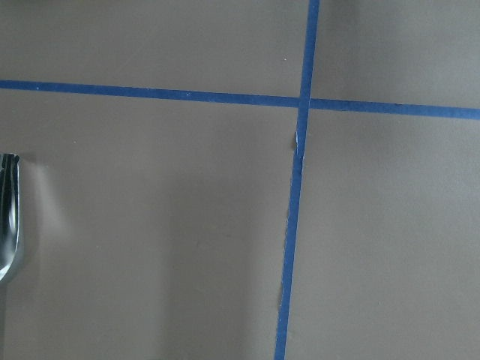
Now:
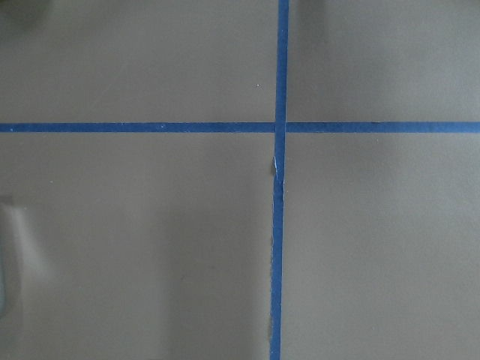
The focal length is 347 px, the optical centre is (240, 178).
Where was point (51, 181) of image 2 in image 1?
[74, 141]
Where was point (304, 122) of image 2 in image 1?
[328, 99]
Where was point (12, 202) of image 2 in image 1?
[34, 160]
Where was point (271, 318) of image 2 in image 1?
[281, 287]
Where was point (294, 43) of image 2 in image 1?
[324, 20]
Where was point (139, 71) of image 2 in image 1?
[168, 38]
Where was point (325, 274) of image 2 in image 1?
[337, 248]
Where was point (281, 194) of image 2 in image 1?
[300, 169]
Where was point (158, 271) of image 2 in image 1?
[174, 235]
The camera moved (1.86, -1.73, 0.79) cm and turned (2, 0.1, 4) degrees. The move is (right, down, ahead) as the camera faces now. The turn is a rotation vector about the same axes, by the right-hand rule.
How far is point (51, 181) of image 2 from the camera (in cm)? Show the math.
Same point in image 1: (74, 141)
Lens distortion: small
Without the rotation = (74, 141) rotated by (-2, -0.1, -4) degrees = (72, 165)
Disparity in x = 72 - 51 = 21 px
Pixels from centre = 72 - 240 = -168 px
Depth = (focal length * move right - pixels from centre * move ahead) / disparity = (347 * 1.86 - (-168) * 0.79) / 21 = (645.42 - (-132.72)) / 21 = 778.14 / 21 = 37.1 cm
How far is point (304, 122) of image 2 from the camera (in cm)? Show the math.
Same point in image 1: (328, 99)
Lens distortion: small
Without the rotation = (328, 99) rotated by (-2, -0.1, -4) degrees = (321, 106)
Disparity in x = 321 - 304 = 17 px
Pixels from centre = 321 - 240 = 81 px
Depth = (focal length * move right - pixels from centre * move ahead) / disparity = (347 * 1.86 - 81 * 0.79) / 17 = (645.42 - 63.99) / 17 = 581.43 / 17 = 34.2 cm
